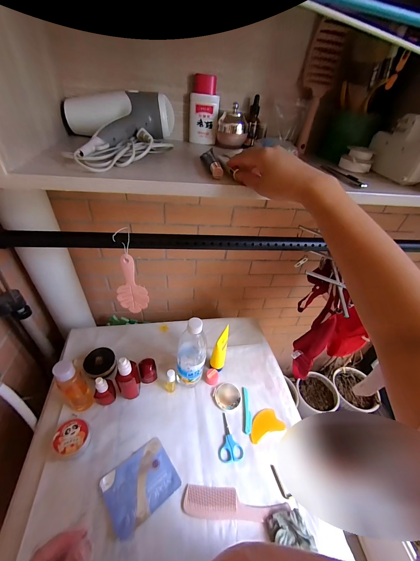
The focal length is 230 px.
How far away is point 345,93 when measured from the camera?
50.2 centimetres

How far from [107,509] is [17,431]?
42.1cm

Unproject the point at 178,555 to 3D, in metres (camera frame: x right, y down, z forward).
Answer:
(-0.053, 0.469, 0.398)

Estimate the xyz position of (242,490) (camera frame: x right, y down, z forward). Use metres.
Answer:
(0.065, 0.420, 0.468)

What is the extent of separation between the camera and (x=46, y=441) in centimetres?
49.4

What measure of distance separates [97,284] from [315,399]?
1.262 metres

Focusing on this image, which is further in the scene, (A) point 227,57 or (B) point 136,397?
(B) point 136,397

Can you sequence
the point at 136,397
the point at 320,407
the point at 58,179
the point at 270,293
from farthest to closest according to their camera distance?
the point at 320,407, the point at 270,293, the point at 136,397, the point at 58,179

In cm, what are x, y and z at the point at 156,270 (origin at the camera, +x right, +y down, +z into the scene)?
(-19.6, -3.7, 85.7)

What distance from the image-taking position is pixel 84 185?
332 millimetres

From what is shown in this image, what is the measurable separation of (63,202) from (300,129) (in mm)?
651

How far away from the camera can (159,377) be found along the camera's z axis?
629 millimetres

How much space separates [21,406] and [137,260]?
0.487m

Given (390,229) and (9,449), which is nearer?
(9,449)

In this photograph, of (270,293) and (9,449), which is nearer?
(9,449)

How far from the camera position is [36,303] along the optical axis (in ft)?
2.491

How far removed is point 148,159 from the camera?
1.607ft

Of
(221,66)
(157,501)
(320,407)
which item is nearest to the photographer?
(157,501)

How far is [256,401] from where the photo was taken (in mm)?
610

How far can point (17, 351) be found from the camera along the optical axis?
0.666 metres

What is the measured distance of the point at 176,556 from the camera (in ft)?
1.302

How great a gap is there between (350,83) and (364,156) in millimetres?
158

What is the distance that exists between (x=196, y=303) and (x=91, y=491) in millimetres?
653
